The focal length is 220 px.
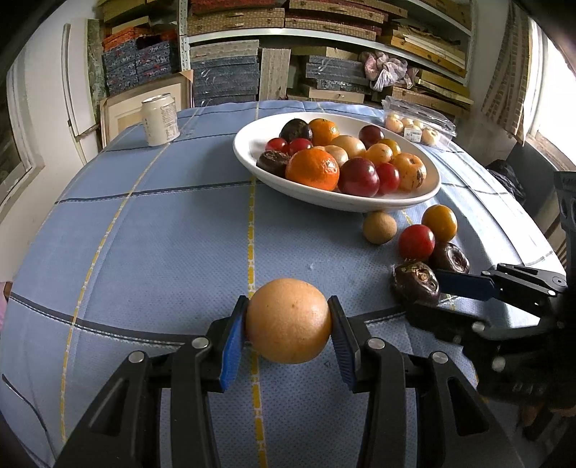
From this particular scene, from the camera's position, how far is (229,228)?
18.3 centimetres

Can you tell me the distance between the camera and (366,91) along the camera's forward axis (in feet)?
3.45

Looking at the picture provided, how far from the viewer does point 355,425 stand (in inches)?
3.50

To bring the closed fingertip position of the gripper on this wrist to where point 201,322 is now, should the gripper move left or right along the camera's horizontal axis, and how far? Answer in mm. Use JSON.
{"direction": "left", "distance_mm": 56}

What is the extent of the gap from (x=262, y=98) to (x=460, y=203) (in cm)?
122.9

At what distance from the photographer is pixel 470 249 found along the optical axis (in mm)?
177

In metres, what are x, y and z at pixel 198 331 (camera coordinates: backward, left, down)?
(-0.123, 0.057, 0.054)

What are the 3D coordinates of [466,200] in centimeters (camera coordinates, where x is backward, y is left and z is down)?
(-24.7, -26.3, -6.7)

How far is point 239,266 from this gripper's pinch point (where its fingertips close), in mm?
49

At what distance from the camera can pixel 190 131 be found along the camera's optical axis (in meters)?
0.34

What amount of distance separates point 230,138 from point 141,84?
1263 millimetres

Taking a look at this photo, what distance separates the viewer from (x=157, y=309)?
0.13m

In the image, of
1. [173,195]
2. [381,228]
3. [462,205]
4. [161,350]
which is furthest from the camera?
[462,205]

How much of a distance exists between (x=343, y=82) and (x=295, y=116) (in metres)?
1.06

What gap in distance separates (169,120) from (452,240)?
17.21 inches

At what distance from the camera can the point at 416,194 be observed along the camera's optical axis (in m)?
0.21

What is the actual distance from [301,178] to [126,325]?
17.3 centimetres

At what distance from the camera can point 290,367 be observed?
0.373 feet

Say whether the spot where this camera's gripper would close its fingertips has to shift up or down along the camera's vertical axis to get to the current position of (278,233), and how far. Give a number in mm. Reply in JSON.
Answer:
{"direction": "up", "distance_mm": 44}

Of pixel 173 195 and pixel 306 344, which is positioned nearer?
pixel 306 344

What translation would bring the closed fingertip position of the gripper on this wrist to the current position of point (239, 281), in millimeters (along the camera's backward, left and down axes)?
(-19, 34, -10)

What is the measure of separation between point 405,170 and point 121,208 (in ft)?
1.03

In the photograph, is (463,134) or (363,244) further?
(463,134)

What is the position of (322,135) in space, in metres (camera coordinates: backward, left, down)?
(-0.251, -0.041, -0.137)

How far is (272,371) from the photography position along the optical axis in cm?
11.1

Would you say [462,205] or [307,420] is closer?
[307,420]

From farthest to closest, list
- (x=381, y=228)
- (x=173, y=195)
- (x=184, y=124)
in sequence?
1. (x=184, y=124)
2. (x=173, y=195)
3. (x=381, y=228)
